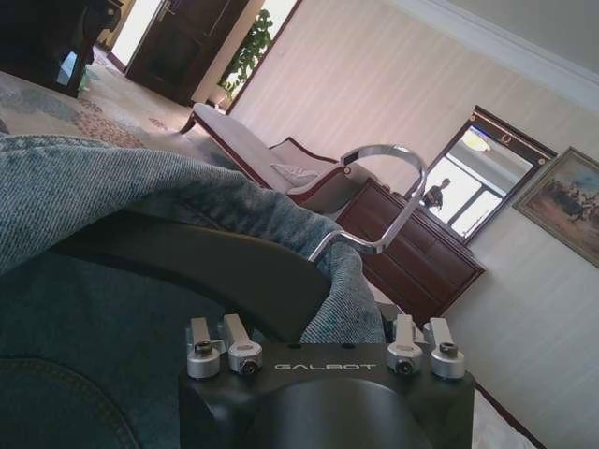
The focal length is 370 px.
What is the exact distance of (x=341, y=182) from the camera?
306.6cm

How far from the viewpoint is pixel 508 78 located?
2.97 m

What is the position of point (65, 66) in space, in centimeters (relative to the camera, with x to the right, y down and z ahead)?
(-183.8, -128.7, 290.2)

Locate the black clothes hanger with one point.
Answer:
[216,271]

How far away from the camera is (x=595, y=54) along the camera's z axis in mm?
2454

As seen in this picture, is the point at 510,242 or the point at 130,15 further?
the point at 130,15

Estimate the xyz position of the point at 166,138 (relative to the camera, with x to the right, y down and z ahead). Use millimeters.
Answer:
(-1168, -804, 3317)

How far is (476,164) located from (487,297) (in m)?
1.12

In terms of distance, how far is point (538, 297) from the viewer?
2.83m

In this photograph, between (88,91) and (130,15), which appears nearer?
(88,91)

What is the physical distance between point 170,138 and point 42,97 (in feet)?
3.61

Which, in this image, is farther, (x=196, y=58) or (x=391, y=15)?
(x=196, y=58)

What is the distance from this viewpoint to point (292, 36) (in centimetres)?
395.1

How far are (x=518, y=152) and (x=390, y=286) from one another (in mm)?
1486

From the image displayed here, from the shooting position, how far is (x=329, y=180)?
2953 mm

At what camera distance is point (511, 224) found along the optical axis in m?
2.94

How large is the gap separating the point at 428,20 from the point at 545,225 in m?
2.06

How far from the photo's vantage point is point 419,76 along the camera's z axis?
3314 mm
